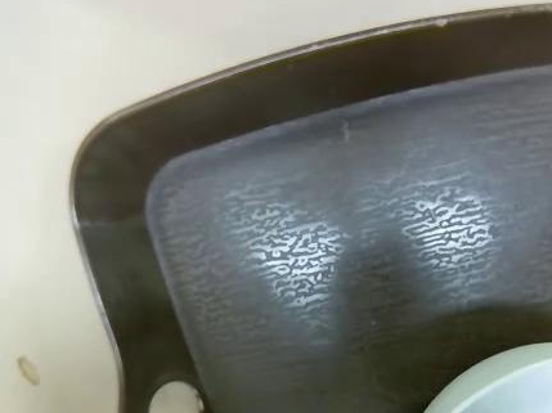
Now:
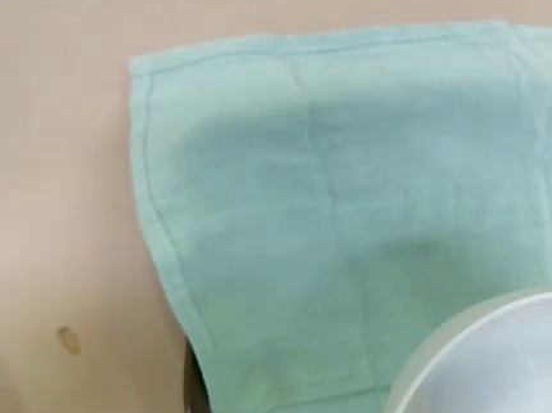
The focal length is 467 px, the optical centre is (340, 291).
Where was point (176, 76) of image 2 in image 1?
[86, 60]
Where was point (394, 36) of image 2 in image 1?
out of view
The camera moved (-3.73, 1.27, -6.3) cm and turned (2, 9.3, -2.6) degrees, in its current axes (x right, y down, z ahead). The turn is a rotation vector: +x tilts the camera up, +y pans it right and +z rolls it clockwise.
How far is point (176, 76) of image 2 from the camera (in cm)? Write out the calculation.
In image 1: (86, 60)
Lens distortion: too large to triangulate
Estimated depth ≈ 19.1 cm
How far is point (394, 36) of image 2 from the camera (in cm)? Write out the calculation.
In image 1: out of view, so can't triangulate
Estimated depth ≈ 21.5 cm
